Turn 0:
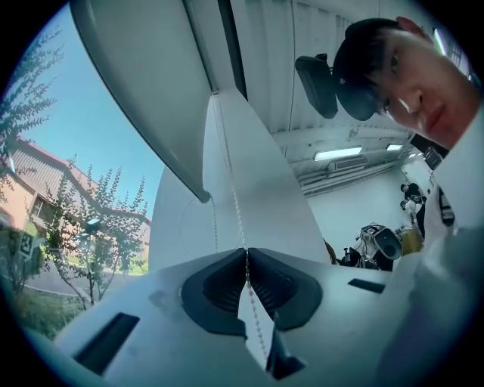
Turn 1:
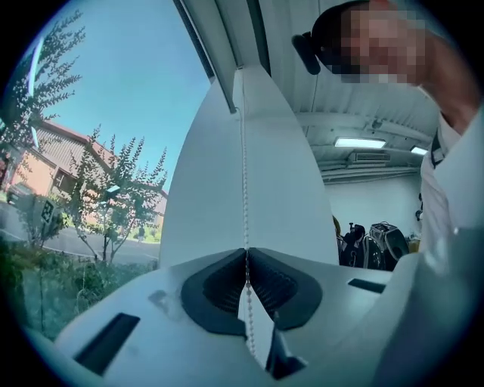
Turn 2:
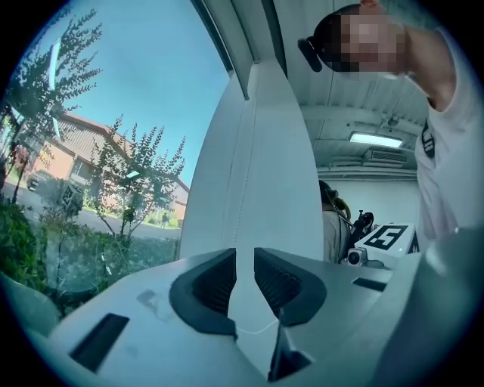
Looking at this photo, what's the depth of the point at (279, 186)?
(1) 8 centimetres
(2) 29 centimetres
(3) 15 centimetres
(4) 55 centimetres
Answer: 2
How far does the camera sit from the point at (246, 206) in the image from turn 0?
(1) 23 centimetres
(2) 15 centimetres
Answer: 1
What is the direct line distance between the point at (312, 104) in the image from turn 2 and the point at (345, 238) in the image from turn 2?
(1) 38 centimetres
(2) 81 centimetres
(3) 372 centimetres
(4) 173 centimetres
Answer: 4
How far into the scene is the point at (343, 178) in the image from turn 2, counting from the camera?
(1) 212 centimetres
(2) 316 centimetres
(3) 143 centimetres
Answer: 1
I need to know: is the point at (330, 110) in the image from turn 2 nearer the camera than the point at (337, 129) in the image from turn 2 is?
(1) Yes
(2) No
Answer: 1
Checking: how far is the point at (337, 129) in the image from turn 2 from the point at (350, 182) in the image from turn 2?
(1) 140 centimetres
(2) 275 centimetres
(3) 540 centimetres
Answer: 1
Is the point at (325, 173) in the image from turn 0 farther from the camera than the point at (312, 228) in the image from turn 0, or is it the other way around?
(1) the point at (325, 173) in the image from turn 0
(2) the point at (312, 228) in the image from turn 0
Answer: 1
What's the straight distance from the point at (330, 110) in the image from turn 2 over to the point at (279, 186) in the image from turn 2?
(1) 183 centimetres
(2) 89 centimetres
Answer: 1
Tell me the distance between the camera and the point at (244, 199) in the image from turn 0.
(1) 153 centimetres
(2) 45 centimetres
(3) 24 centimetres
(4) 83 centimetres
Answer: 3
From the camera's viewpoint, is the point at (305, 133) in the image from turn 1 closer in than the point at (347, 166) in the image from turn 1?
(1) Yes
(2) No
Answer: 1
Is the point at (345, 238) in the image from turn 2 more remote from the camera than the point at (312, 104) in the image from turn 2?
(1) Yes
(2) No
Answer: 2
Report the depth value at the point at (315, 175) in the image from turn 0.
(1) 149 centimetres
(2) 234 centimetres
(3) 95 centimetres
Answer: 2
